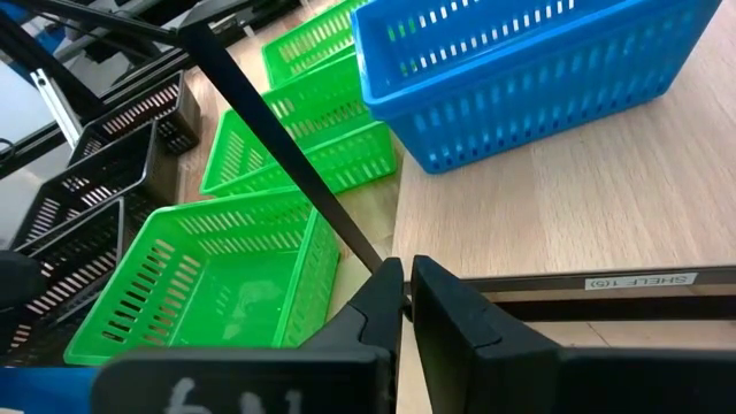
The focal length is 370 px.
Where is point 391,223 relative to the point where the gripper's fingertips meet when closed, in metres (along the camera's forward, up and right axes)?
(0.170, 0.006, 0.008)

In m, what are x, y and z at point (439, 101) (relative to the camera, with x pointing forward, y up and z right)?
(0.171, 0.049, 0.034)

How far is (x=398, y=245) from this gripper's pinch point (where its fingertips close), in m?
0.090

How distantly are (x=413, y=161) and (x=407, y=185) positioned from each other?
1.9 centimetres

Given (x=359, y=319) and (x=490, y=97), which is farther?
(x=490, y=97)

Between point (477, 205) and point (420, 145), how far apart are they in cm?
4.4

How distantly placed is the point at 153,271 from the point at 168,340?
0.054 m

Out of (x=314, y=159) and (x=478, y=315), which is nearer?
(x=478, y=315)

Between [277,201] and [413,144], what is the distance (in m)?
0.107

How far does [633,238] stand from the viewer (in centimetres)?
15.5

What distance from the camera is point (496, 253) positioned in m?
0.175

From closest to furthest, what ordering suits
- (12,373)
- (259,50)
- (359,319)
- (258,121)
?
(359,319)
(258,121)
(12,373)
(259,50)

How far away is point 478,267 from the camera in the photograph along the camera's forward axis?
6.85 inches

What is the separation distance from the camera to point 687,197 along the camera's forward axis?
155 millimetres

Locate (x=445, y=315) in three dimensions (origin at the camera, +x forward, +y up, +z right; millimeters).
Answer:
(68, -20, 15)

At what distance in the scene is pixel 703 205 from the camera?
0.494ft

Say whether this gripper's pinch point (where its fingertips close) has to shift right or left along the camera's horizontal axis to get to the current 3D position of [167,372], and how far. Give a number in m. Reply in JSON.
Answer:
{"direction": "left", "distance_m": 0.029}

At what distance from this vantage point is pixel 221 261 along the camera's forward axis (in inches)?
12.53

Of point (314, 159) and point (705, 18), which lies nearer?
point (705, 18)

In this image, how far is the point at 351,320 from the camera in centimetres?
6.5

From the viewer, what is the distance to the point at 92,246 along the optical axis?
340mm

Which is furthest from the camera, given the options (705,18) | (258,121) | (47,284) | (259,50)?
(259,50)

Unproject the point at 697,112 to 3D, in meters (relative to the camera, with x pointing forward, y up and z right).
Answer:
(0.177, 0.047, 0.161)

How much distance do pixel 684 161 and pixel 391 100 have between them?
136 millimetres

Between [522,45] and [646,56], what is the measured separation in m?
0.064

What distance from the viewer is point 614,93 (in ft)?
0.607

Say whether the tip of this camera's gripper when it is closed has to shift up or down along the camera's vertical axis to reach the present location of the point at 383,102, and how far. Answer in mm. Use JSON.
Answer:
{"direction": "up", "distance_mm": 66}
